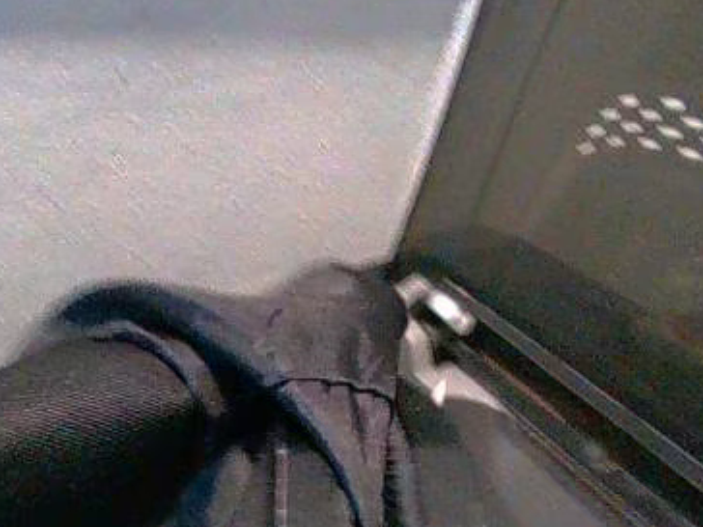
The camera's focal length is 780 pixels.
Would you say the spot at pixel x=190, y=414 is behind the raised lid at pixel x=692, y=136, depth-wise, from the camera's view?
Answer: no
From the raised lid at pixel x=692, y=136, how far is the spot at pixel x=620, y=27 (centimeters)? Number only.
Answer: 5.6
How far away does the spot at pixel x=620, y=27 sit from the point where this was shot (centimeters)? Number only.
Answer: 35.5
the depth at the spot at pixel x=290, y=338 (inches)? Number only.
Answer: 3.8
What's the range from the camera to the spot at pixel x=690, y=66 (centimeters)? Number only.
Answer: 33.8
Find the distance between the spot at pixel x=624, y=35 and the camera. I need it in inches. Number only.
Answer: 14.0
